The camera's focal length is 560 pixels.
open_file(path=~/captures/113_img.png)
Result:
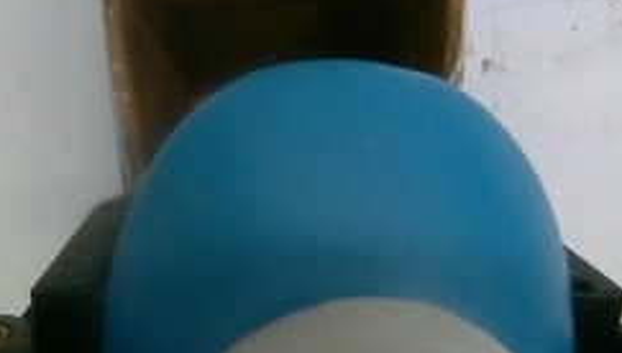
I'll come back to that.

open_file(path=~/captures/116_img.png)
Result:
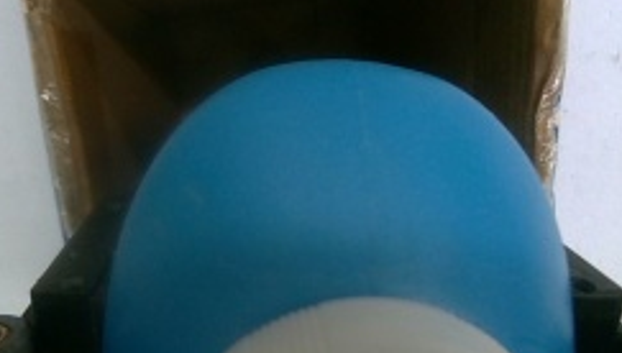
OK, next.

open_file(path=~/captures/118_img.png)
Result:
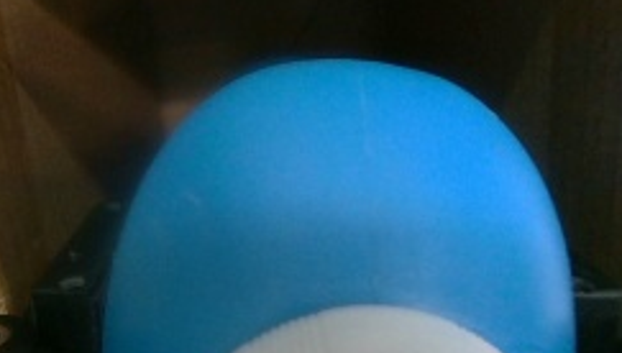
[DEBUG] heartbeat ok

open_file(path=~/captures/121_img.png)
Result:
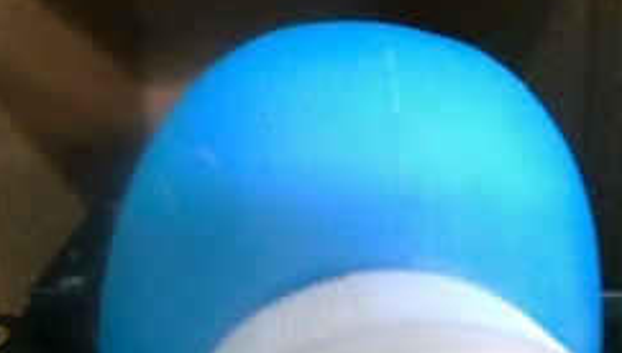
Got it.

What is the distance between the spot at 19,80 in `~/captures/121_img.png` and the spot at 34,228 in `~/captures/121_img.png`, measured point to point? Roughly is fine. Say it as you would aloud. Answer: three centimetres
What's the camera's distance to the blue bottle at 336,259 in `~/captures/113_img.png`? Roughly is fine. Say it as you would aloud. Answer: seven centimetres
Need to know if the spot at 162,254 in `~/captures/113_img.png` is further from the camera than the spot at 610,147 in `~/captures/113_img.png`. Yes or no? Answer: no
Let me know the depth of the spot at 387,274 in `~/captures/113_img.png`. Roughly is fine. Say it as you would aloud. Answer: seven centimetres
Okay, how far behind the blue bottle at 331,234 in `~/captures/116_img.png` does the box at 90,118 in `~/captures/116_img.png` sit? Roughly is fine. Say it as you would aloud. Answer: five centimetres
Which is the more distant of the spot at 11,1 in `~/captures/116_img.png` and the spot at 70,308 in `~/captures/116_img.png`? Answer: the spot at 11,1 in `~/captures/116_img.png`
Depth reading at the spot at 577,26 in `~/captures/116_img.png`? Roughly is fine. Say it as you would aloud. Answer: twenty-eight centimetres
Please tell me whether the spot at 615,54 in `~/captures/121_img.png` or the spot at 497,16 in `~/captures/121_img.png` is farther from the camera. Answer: the spot at 497,16 in `~/captures/121_img.png`
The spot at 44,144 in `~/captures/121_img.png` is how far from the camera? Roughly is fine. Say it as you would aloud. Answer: eleven centimetres
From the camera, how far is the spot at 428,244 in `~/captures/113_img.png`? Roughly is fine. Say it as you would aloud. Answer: seven centimetres
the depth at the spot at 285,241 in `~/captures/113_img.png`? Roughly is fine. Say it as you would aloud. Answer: seven centimetres
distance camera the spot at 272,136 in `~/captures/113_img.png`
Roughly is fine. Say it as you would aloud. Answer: eight centimetres
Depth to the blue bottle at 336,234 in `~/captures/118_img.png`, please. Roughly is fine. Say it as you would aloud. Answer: seven centimetres
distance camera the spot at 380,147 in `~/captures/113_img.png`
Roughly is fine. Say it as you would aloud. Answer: eight centimetres
